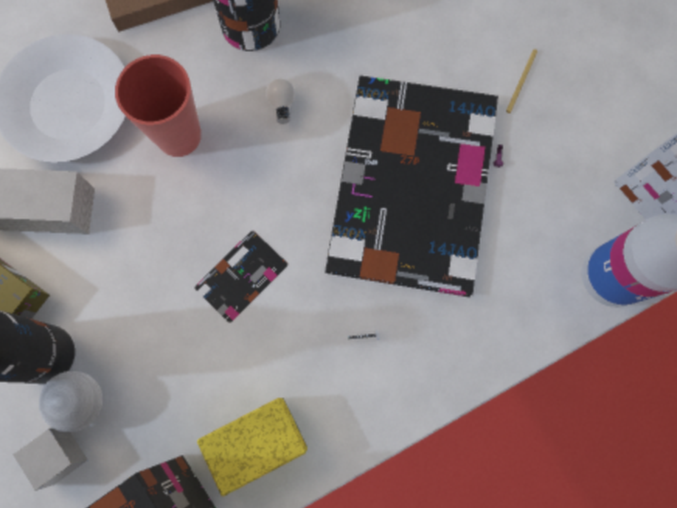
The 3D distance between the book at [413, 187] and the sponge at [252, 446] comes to 30.3 centimetres.
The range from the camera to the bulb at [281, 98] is 64.1 centimetres.
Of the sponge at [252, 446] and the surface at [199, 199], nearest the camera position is the sponge at [252, 446].
